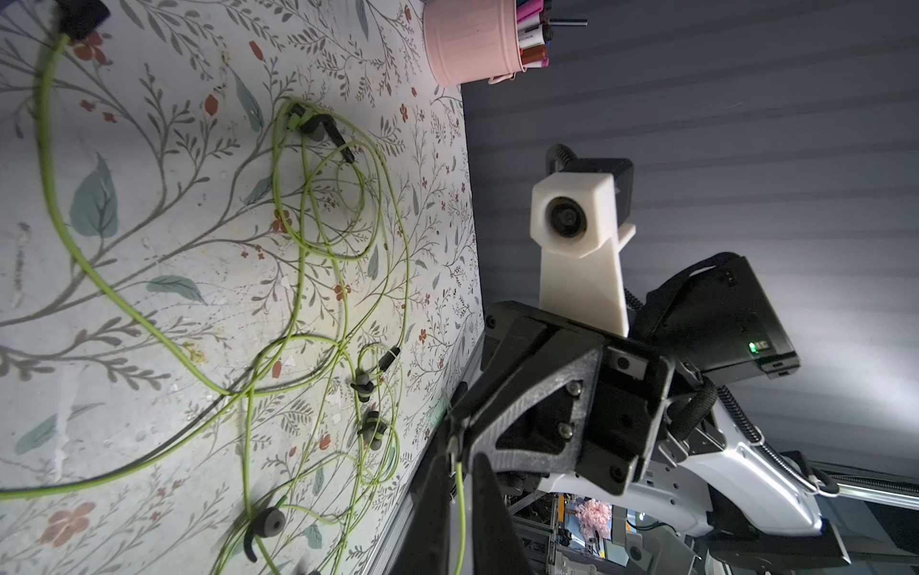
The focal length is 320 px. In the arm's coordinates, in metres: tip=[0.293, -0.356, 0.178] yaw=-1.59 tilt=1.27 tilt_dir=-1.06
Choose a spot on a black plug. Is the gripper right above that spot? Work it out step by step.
Black plug: pixel (78, 22)
Going straight down, the gripper lands at: (136, 410)
Offset right in the picture ≈ -0.027 m
Offset up in the picture ≈ 0.149 m
Picture right, in the arm's axes = (cos(yaw), sin(yaw)) = (cos(-1.59), sin(-1.59)) = (-0.019, -1.000)
Picture up, in the arm's axes = (-sin(yaw), cos(yaw)) = (1.000, -0.019)
Move = offset right × picture right + offset up × picture up = -0.027 × (-0.019, -1.000) + 0.149 × (1.000, -0.019) = (0.150, 0.024) m
New position = tip + move = (0.293, -0.356) + (0.150, 0.024) = (0.443, -0.332) m
Distance to move = √(0.150² + 0.024²) = 0.152 m
Lined up (within 0.02 m)? 0.152 ≥ 0.02, so no
